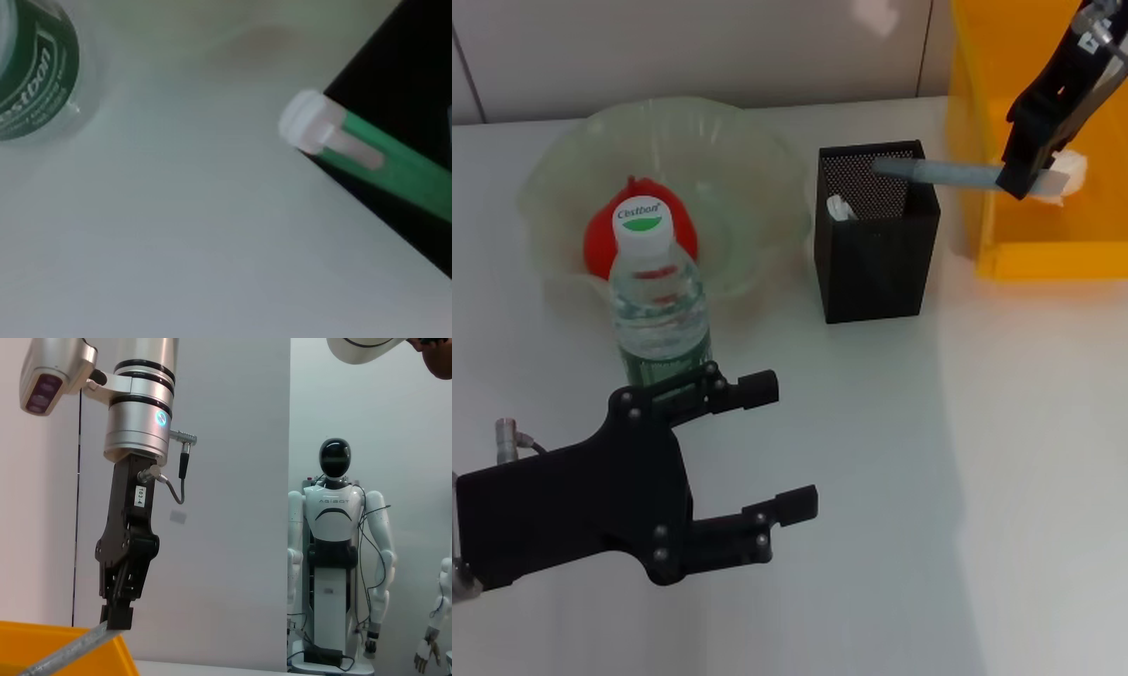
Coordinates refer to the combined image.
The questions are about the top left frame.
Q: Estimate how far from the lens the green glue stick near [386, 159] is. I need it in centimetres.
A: 26
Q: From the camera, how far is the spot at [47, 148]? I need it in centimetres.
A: 38
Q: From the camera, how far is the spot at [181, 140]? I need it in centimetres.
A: 37
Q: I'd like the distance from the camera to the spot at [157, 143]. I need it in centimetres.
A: 37
